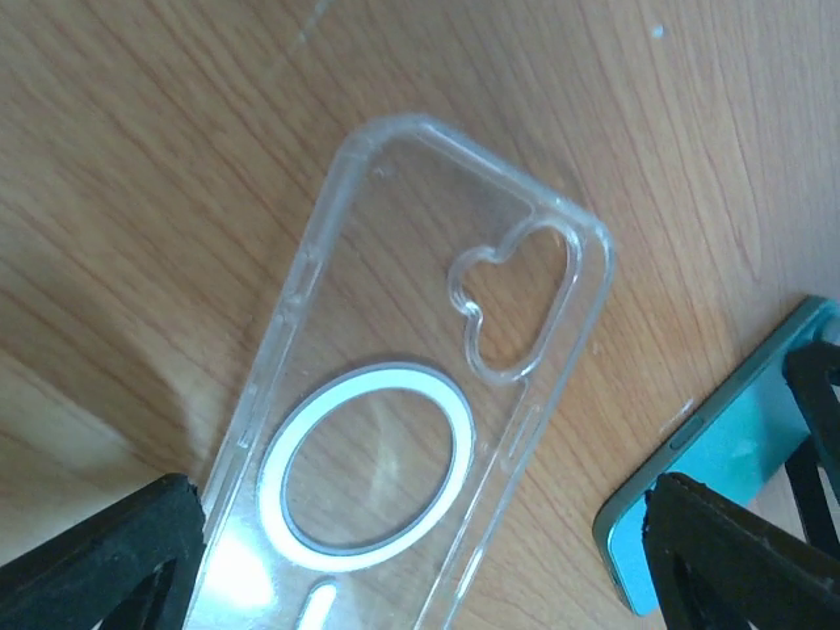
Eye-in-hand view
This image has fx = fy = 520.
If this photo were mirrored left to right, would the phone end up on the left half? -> yes
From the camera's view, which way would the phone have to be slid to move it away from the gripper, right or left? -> right
